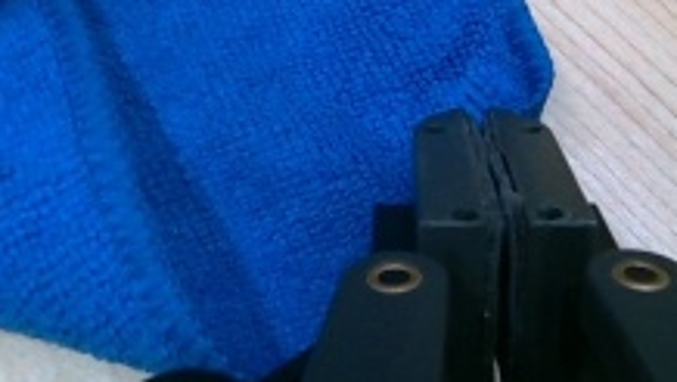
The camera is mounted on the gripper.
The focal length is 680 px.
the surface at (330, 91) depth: 10.2 centimetres
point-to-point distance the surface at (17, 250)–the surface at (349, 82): 4.9 centimetres
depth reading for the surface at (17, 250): 9.1 centimetres
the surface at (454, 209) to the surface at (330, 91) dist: 3.3 centimetres
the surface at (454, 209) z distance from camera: 7.7 centimetres
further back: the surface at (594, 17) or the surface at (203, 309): the surface at (594, 17)
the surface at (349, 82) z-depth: 10.3 centimetres
